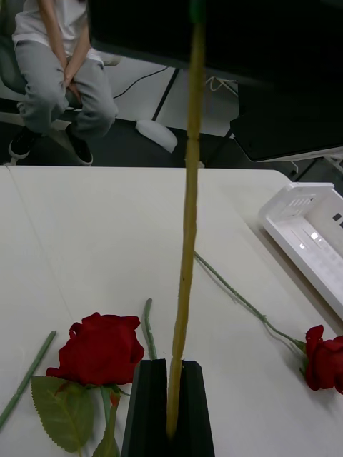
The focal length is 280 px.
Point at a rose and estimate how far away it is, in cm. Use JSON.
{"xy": [98, 350], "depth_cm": 24.6}
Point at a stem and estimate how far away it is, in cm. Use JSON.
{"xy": [11, 405], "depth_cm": 23.7}
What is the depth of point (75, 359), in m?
0.246
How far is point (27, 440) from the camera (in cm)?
22.8
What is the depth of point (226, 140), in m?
1.927
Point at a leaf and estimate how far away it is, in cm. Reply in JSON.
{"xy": [69, 418], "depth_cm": 23.8}
